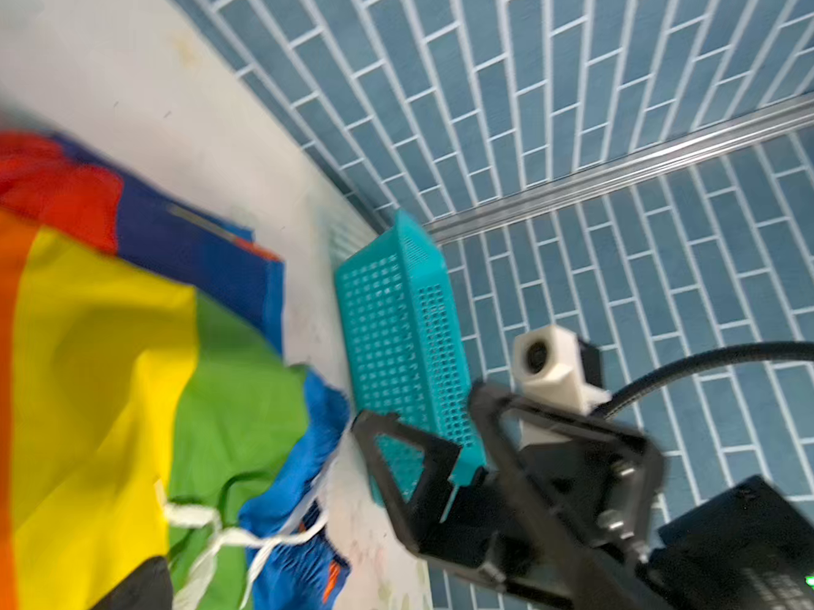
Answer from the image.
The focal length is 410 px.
Q1. How much approach distance remains between the fingertips and the teal perforated basket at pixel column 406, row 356, in mm? Format: JSON
A1. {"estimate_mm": 332}

Q2. In this wrist-cam shot, is the teal perforated basket on the left or the right side of the fingers? Format: JSON
A2. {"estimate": "right"}

